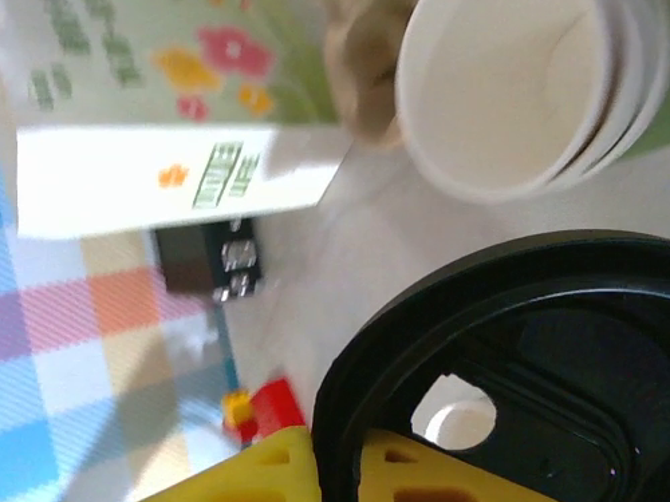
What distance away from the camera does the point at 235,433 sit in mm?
745

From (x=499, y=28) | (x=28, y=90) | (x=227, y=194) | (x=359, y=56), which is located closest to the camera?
(x=499, y=28)

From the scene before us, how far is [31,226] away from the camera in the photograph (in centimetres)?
36.6

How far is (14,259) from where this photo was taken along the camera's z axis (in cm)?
69.7

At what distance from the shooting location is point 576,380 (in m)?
0.102

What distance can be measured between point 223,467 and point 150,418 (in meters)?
0.779

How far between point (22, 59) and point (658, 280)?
1.221ft

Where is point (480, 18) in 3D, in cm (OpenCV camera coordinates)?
(5.7, -9.1, 20.6)

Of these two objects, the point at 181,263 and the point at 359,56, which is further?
the point at 181,263

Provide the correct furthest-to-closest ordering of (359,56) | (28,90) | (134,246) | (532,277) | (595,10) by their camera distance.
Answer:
(134,246)
(359,56)
(28,90)
(595,10)
(532,277)

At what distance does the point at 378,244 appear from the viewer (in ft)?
1.550

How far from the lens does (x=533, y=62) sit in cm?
25.1

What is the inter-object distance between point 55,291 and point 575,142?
728 mm

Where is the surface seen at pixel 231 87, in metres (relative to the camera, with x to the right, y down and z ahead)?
(-0.079, -0.124, 0.401)

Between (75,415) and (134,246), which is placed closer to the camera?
(75,415)

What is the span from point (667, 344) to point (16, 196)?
0.372 m

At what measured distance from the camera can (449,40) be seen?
0.210m

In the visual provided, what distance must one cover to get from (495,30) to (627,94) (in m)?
0.071

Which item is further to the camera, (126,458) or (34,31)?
(126,458)

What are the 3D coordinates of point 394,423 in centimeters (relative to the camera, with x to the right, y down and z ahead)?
(1.1, 3.1, 9.3)

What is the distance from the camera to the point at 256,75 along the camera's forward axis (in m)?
0.423

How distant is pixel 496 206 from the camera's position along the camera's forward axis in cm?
36.4

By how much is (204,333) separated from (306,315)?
0.307 meters
